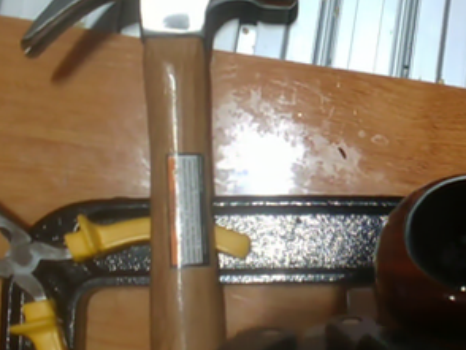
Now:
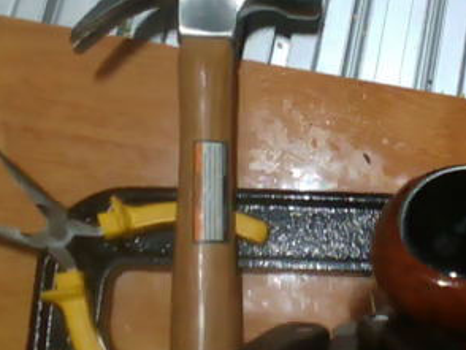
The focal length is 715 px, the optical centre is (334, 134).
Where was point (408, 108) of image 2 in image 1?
[384, 97]
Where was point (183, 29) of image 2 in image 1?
[146, 26]
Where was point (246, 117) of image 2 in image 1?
[212, 112]
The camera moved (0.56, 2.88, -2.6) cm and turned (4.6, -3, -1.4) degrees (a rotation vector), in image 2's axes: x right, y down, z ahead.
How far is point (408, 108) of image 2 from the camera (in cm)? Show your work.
Match in image 1: (384, 97)
Lens distortion: small
With the camera's turn undone = (384, 97) rotated by (-4.6, 3, 1.4) degrees = (422, 156)
Shift in y = 156 - 108 = 48 px
Pixels from centre = 156 - 134 = 22 px
Depth = (focal length * move down - pixels from centre * move ahead) / shift = (715 * 2.88 - 22 * (-2.6)) / 48 = (2059.2 - (-57.2)) / 48 = 2116.4 / 48 = 44.1 cm
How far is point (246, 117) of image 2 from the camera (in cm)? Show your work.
Match in image 1: (212, 112)
Lens distortion: small
With the camera's turn undone = (212, 112) rotated by (-4.6, 3, 1.4) degrees = (250, 167)
Shift in y = 167 - 117 = 50 px
Pixels from centre = 167 - 134 = 33 px
Depth = (focal length * move down - pixels from centre * move ahead) / shift = (715 * 2.88 - 33 * (-2.6)) / 50 = (2059.2 - (-85.8)) / 50 = 2145 / 50 = 42.9 cm
